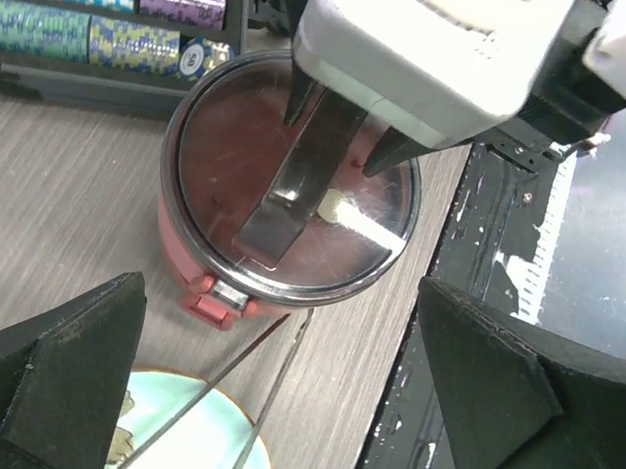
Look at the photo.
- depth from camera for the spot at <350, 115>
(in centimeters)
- 22 centimeters.
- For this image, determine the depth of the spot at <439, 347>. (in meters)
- The spot at <439, 347> sits about 0.13 meters away.
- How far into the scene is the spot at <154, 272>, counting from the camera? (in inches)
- Around 15 inches.
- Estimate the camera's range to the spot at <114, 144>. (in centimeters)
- Roughly 39 centimeters from the viewpoint.
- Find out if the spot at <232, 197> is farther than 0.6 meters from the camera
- no
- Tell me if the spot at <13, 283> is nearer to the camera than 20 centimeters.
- no
